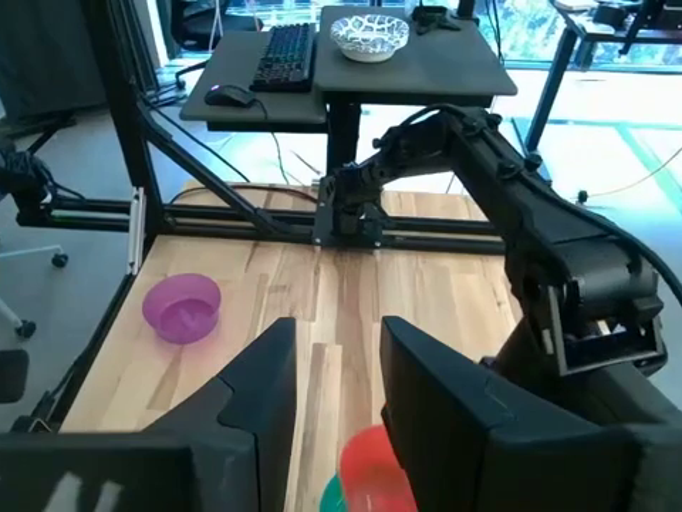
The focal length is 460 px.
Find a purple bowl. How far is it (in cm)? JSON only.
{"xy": [182, 300], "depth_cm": 76.1}
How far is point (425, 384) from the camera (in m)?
0.08
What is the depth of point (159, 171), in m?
0.95
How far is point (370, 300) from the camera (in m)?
0.77
